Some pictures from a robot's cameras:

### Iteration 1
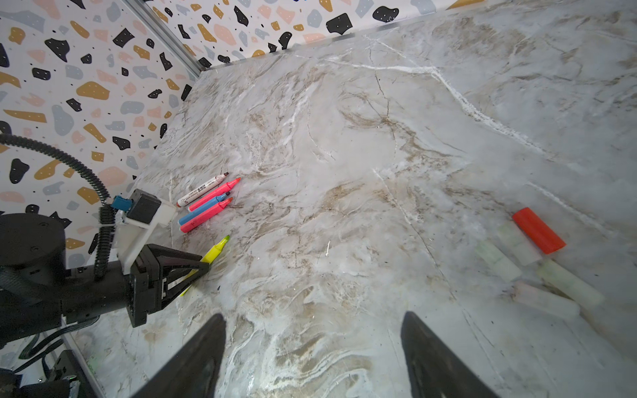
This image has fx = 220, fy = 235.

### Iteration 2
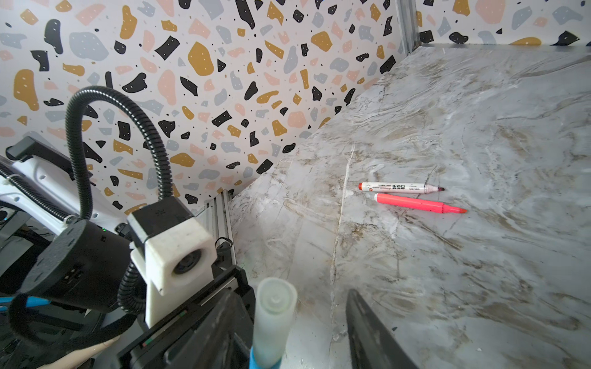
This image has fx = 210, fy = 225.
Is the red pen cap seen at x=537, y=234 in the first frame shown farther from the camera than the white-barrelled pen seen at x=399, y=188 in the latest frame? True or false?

false


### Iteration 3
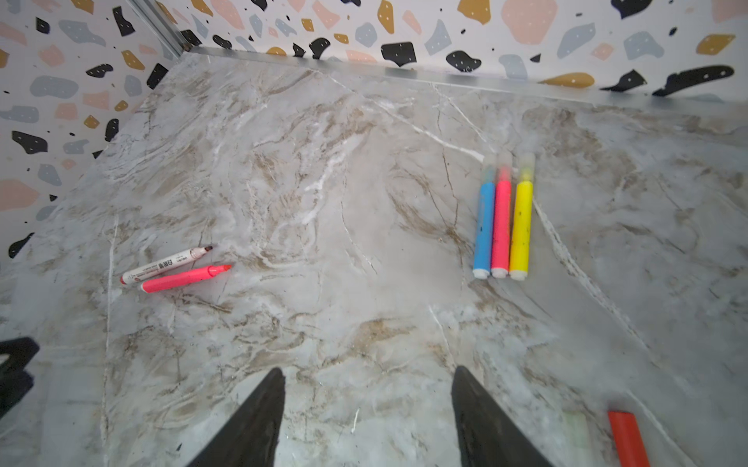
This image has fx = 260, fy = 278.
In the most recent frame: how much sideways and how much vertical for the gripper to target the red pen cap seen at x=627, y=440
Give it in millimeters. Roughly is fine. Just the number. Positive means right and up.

185, -120


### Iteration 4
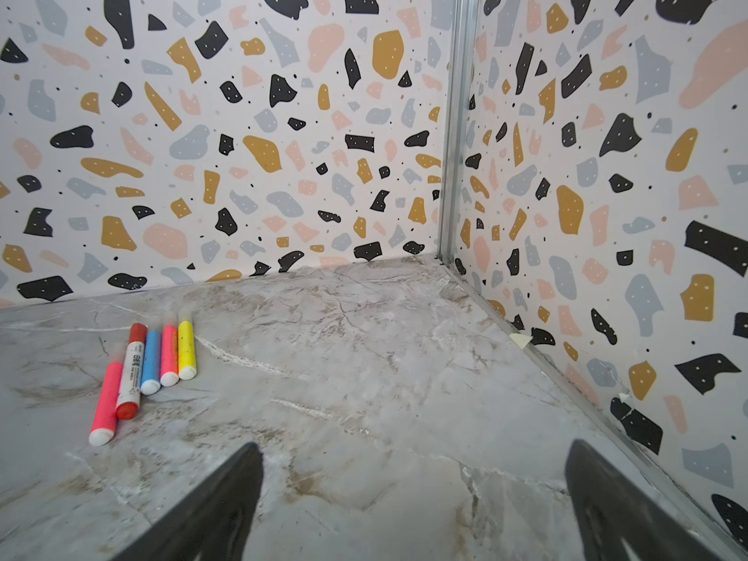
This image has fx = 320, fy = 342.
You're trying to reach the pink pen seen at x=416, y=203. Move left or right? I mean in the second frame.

right

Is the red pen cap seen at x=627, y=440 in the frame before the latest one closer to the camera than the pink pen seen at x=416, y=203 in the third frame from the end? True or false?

true

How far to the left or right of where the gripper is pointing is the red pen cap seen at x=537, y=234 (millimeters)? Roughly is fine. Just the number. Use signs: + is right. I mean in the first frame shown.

198

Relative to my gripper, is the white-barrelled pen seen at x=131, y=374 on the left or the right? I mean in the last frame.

left

